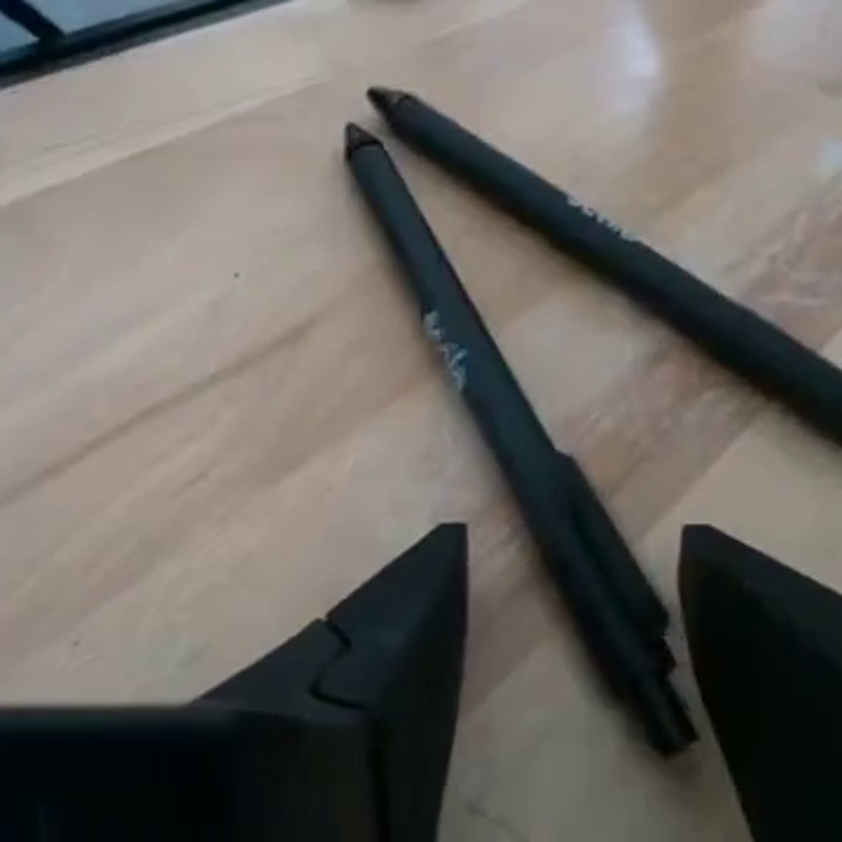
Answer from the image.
[request] Move the jaws to point at the black pen near x=742, y=340: how far each way? No need to be exact.
[reply] 0.03 metres right / 0.02 metres up
[request] Looking down the gripper's axis, how far ahead of the tips is the black pen near x=742, y=340? No need to be exact.
[reply] 0.04 metres
